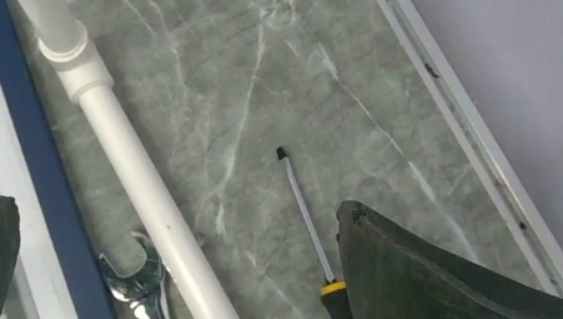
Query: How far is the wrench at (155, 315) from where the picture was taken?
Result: around 345 mm
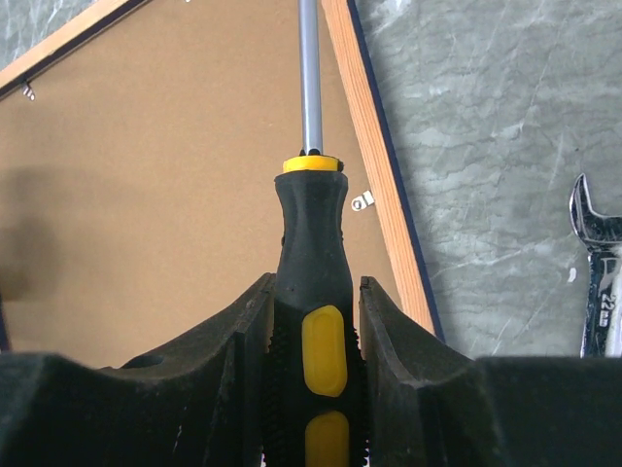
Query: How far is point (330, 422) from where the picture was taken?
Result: around 106 mm
